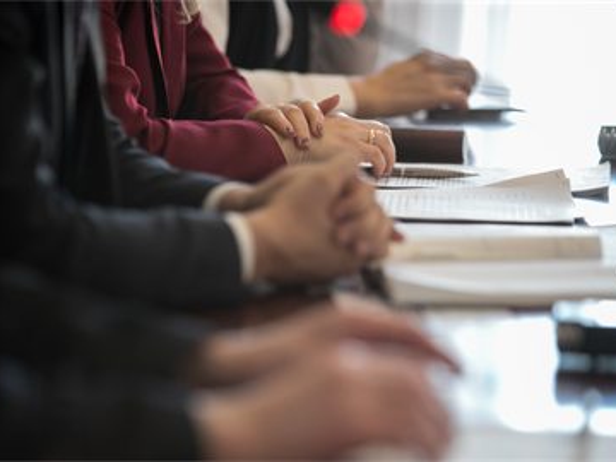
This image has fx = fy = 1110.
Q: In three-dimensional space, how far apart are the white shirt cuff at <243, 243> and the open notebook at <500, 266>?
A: 256 mm.
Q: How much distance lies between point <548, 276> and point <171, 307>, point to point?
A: 354 mm.
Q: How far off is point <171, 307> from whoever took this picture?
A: 963 mm.
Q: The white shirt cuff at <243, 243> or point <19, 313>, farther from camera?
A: The white shirt cuff at <243, 243>.
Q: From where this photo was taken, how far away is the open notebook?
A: 1064 mm.
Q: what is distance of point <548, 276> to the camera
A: 1041 mm.
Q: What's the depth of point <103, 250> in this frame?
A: 960 mm.
